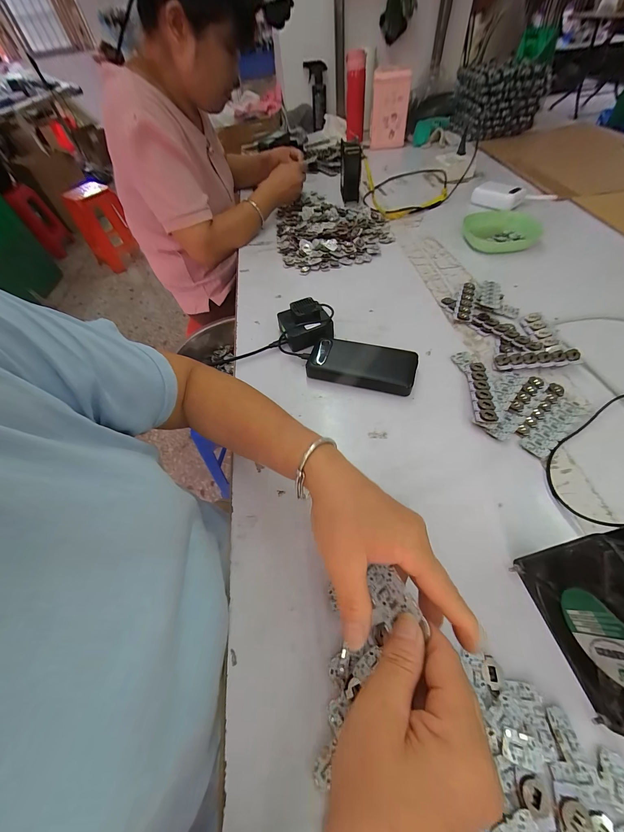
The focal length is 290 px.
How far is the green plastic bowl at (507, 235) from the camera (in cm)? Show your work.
Edge pixels: (462, 232), (542, 232)
Real span ≈ 17.4 cm
Apparent span = 542 - 462 = 80 px
Distance = focal length · real span / apparent span = 290 · 17.4 / 80 = 63.1 cm
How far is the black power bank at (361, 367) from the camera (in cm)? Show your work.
Edge pixels: (309, 355), (415, 375)
Real span ≈ 16.2 cm
Apparent span = √((415 - 309)² + (375 - 355)²) = 108 px
Distance = focal length · real span / apparent span = 290 · 16.2 / 108 = 43.5 cm
